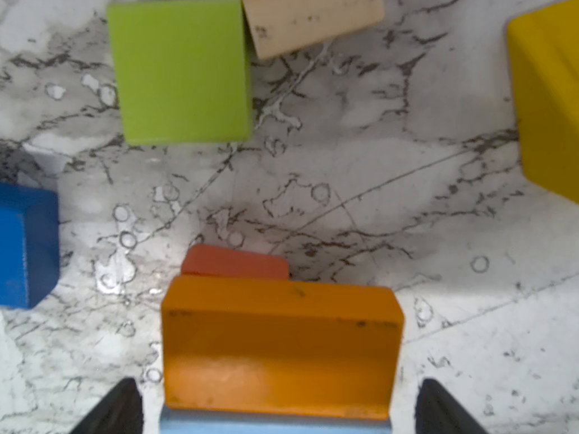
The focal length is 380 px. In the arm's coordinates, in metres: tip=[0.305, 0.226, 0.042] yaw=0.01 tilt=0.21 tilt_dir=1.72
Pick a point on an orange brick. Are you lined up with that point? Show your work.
Orange brick: pixel (283, 348)
Going straight down, the gripper lands at: (277, 399)
Offset right in the picture ≈ 0.002 m
Offset up in the picture ≈ 0.014 m
Picture right, in the arm's axes = (cos(yaw), sin(yaw)) = (cos(0.01), sin(0.01)) = (1.000, 0.010)
Picture up, in the arm's axes = (-sin(yaw), cos(yaw)) = (-0.010, 1.000)
Move = offset right × picture right + offset up × picture up = 0.002 × (1.000, 0.010) + 0.014 × (-0.010, 1.000) = (0.002, 0.014) m
New position = tip + move = (0.305, 0.226) + (0.002, 0.014) = (0.307, 0.240) m
Length of the move = √(0.002² + 0.014²) = 0.014 m
Lined up (within 0.02 m)? 0.014 < 0.02, so yes
